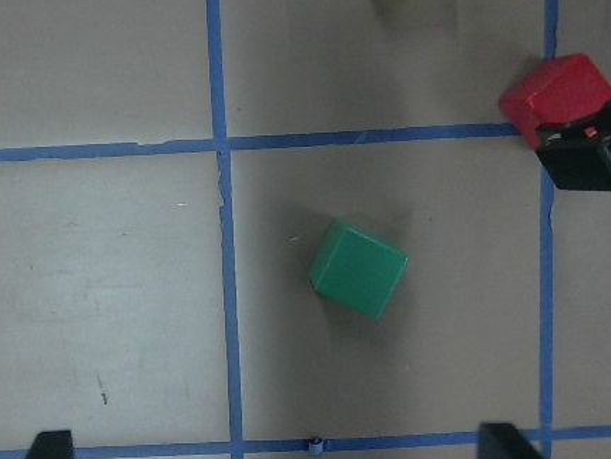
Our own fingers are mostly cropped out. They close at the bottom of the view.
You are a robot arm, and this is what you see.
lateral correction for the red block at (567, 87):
right
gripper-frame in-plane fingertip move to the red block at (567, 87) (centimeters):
right by 21.4, then up by 10.2
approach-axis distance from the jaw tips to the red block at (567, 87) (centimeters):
28.7
